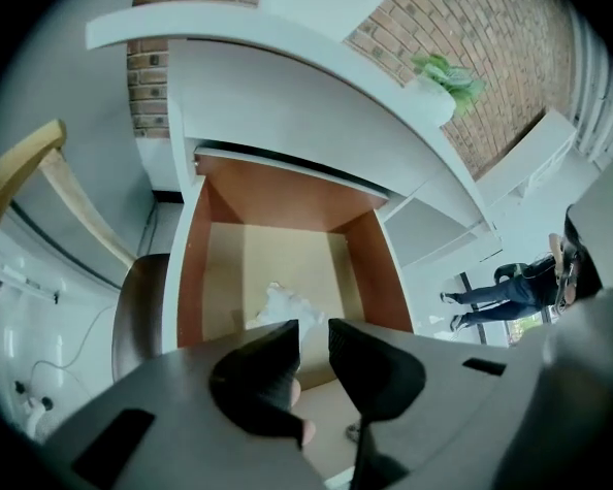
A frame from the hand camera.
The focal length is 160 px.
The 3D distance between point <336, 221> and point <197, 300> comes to 10 inches.
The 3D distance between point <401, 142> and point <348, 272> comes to 10 inches.
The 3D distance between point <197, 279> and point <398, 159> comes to 11 inches.
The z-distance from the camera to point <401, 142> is 5 inches.
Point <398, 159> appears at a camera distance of 6 inches.
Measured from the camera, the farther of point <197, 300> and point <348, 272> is point <348, 272>.
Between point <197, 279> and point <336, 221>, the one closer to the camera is point <197, 279>.
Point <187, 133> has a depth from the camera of 4 inches.
